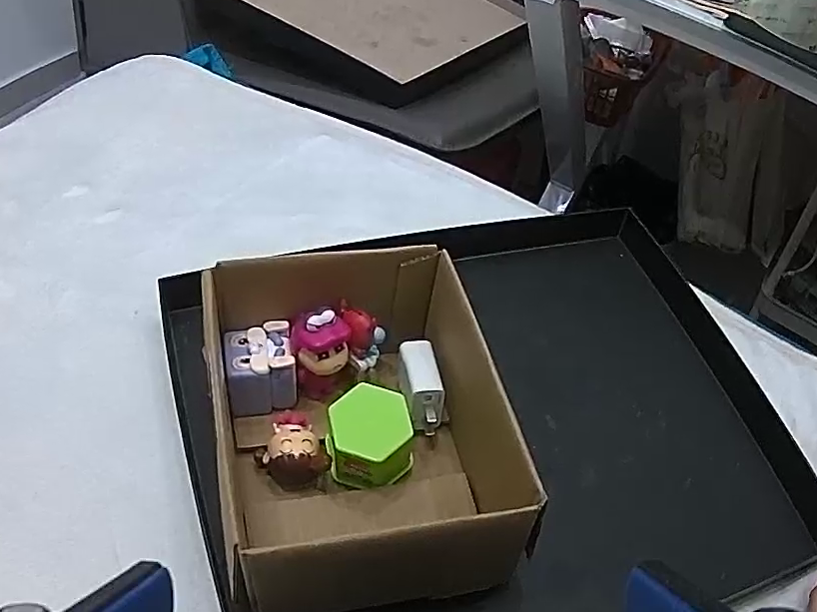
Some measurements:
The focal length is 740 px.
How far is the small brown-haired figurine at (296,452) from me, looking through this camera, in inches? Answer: About 17.3 inches from the camera.
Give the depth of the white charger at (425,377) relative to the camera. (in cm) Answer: I'd estimate 46.9 centimeters.
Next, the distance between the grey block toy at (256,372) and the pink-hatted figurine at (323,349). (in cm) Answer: roughly 4.4 centimeters
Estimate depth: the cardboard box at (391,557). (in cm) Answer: It's roughly 35.7 centimeters from the lens.
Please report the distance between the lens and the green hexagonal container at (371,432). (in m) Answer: Around 0.429 meters.
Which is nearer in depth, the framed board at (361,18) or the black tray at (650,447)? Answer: The black tray, it seems.
